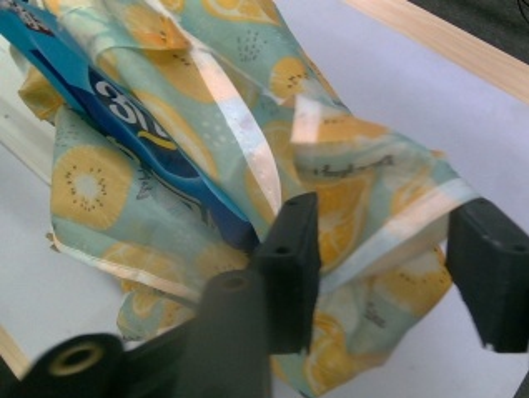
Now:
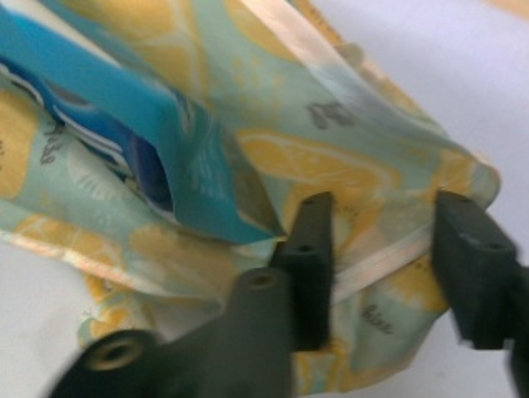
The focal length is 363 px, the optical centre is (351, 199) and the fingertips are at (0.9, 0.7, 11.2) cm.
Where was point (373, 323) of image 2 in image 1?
[369, 318]
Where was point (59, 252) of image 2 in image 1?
[134, 273]
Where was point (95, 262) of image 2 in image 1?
[163, 280]
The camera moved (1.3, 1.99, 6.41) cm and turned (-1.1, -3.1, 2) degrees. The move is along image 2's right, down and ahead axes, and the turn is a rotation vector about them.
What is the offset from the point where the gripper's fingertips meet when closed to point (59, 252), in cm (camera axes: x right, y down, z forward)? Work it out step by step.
Match in image 1: (134, 273)
Lens distortion: small
With the camera's turn undone = (134, 273) rotated by (1.1, 3.1, -2) degrees = (163, 271)
Shift in x = 163 - 59 = 104 px
Pixels from centre = 163 - 351 = -188 px
Depth = (focal length * move right - pixels from centre * move ahead) / shift = (363 * 1.3 - (-188) * 6.41) / 104 = (471.9 - (-1205.08)) / 104 = 1676.98 / 104 = 16.1 cm
Right of the camera ≈ -13.1 cm
Down from the camera ≈ 2.4 cm
From the fingertips = (right, down, depth) - fingertips = (-13.1, 2.4, 16.1) - (0.9, 0.7, 11.2) = (-14.0, 1.7, 4.9) cm
Between the fingers? no
